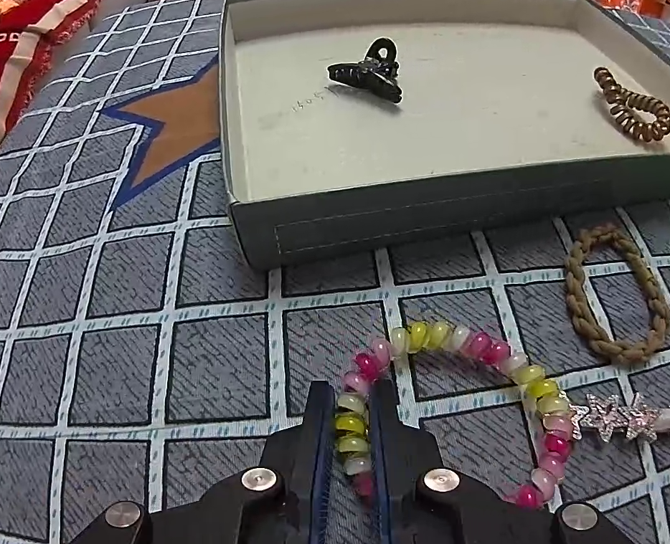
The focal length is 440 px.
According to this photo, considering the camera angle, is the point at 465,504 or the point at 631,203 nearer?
the point at 465,504

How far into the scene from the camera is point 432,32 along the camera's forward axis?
0.896 feet

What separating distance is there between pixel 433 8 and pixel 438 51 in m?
0.058

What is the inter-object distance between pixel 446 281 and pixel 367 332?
0.035m

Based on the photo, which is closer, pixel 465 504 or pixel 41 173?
pixel 465 504

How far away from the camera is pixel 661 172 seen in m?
0.157

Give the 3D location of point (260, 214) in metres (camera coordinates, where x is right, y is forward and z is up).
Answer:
(-0.023, 0.136, 0.018)

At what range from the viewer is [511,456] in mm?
116

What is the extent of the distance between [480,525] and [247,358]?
0.095m

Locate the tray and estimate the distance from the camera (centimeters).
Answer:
[492, 213], 16.0 centimeters

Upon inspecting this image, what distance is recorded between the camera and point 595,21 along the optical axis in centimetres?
27.4

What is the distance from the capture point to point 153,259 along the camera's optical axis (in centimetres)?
16.6

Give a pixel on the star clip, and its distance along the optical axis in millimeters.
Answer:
(635, 418), 114 millimeters

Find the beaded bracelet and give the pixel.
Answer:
[492,357]

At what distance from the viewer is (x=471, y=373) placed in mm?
134

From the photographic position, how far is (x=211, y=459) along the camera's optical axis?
0.120 m

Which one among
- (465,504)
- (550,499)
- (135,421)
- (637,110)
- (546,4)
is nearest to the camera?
(465,504)

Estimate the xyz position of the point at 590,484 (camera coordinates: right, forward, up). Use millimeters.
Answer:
(78, 108, -65)

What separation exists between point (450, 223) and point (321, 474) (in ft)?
0.351

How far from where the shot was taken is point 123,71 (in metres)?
0.272
